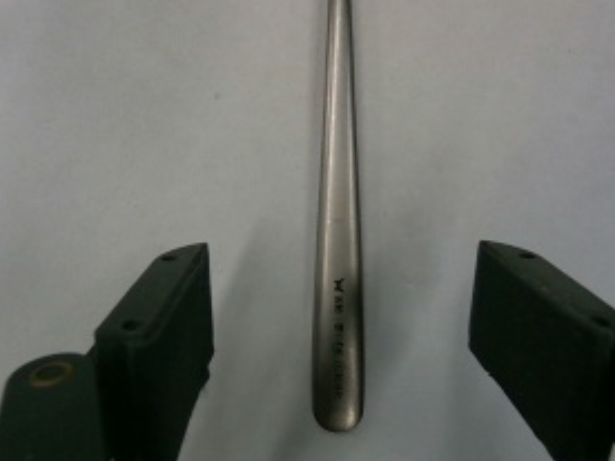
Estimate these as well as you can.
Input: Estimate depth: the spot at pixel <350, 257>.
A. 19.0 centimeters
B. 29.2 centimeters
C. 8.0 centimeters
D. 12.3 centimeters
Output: D
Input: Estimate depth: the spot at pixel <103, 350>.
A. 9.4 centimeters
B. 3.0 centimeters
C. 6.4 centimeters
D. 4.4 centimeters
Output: C
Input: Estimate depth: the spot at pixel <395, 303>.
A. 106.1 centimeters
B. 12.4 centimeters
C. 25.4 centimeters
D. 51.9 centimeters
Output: B
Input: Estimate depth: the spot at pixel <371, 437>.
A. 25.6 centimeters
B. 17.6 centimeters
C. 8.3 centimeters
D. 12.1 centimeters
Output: D
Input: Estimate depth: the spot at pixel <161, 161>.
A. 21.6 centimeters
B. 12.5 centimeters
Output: B
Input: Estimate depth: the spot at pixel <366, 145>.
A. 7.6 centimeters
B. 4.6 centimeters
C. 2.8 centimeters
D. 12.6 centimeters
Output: D
